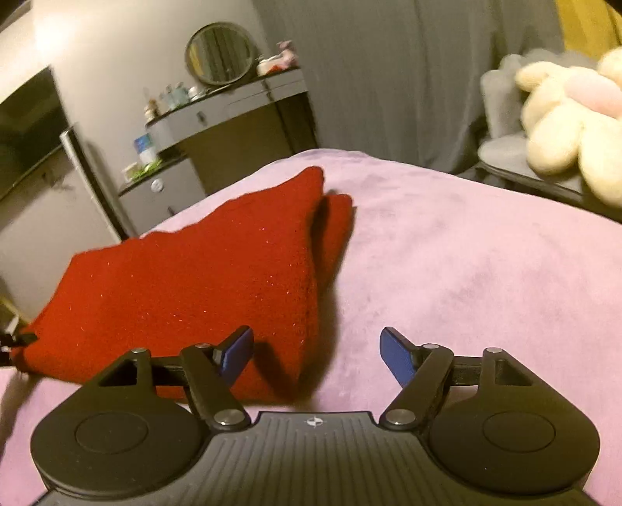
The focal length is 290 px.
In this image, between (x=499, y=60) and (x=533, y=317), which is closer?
(x=533, y=317)

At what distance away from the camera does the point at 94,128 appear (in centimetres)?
118.1

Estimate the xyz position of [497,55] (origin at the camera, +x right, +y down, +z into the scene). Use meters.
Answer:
(0.595, -0.673, 0.616)

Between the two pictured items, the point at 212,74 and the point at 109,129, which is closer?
the point at 109,129

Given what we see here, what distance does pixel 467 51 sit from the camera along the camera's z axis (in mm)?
677

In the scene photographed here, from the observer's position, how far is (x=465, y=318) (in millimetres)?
181

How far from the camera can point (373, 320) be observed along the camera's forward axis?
0.683 ft

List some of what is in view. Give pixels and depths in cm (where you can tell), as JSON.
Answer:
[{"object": "plush toy", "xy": [564, 129]}, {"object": "pink blanket", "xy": [467, 273], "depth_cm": 21.4}]

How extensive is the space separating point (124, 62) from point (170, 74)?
12.55 inches

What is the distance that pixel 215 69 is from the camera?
1.429 m

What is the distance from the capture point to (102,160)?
128.4 cm

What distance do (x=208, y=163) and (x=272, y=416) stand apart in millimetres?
1879

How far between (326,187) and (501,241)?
257mm

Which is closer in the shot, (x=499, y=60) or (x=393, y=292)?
(x=393, y=292)

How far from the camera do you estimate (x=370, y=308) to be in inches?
8.60

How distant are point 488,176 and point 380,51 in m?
0.673

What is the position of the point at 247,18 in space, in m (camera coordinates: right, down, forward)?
(-0.446, -1.619, 1.378)

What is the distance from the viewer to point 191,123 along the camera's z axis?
3.975 feet
